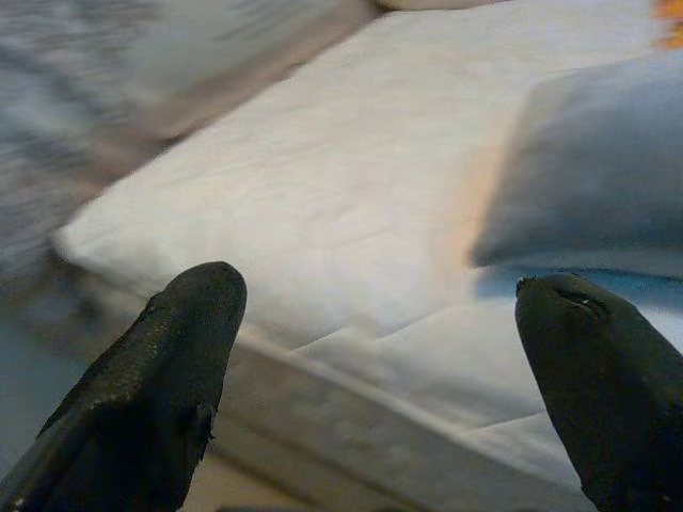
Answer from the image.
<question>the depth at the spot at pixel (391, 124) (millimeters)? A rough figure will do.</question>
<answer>702 millimetres</answer>
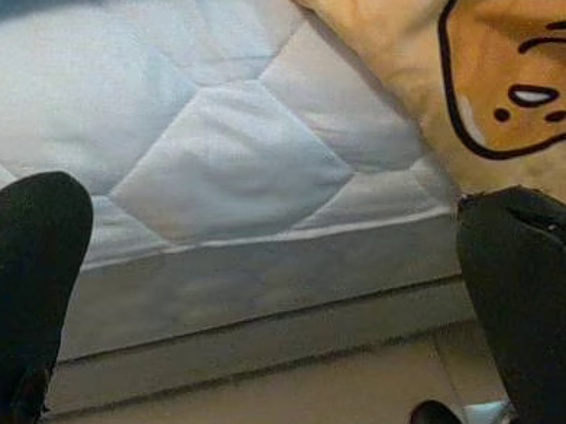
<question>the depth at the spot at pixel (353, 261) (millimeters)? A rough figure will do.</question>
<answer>471 millimetres</answer>
